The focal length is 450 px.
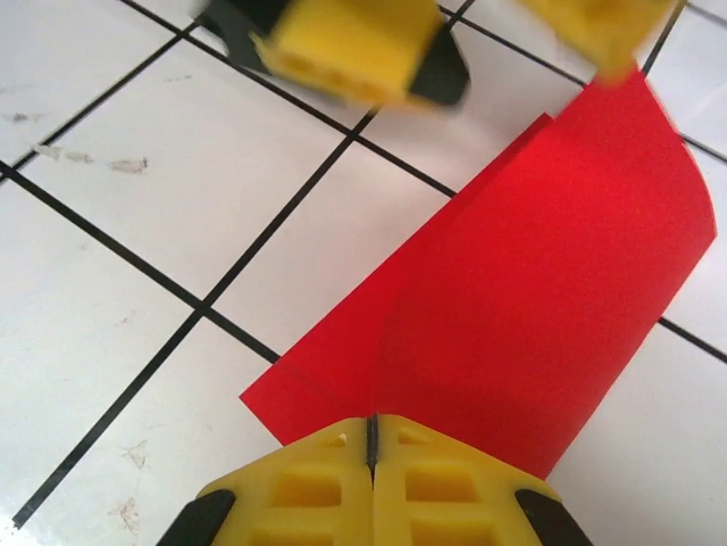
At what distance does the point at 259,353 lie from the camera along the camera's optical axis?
161 mm

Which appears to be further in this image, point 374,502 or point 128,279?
point 128,279

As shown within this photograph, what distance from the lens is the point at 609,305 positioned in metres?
0.172

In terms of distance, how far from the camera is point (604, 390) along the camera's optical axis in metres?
0.167

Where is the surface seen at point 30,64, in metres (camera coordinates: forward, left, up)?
(0.200, 0.150, 0.096)

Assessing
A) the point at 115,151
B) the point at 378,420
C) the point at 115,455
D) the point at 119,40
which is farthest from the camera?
the point at 119,40

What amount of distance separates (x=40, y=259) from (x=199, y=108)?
0.296 feet

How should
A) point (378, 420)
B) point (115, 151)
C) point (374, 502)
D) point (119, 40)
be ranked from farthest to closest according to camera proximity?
point (119, 40) → point (115, 151) → point (378, 420) → point (374, 502)

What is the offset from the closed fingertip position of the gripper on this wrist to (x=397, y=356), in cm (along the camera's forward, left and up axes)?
(5.2, -0.9, 0.9)

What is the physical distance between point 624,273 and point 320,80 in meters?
0.136

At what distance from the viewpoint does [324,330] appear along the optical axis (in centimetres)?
16.6

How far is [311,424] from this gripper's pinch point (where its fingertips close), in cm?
6.6

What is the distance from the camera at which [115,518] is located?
5.43 inches

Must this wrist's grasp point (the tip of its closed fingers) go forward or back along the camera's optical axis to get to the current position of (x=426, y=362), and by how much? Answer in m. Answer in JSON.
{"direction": "forward", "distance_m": 0.054}

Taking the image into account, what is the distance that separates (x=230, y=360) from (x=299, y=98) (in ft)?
0.405

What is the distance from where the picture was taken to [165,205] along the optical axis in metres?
0.180

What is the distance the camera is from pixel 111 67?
0.669ft

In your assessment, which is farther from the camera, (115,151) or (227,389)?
(115,151)

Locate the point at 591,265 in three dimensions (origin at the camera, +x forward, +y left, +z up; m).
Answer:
(0.172, -0.088, 0.005)

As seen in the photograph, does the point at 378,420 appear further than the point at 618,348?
No

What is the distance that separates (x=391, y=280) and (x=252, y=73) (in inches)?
4.76

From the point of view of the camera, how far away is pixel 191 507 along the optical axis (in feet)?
0.198

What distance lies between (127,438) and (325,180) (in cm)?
12.1

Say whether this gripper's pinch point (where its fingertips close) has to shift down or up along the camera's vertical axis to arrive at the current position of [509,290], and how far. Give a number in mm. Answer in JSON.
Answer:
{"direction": "up", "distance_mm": 30}

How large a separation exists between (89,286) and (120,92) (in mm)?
93

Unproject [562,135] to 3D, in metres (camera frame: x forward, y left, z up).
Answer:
(0.174, -0.078, 0.055)

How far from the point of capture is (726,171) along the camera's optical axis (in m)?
0.216
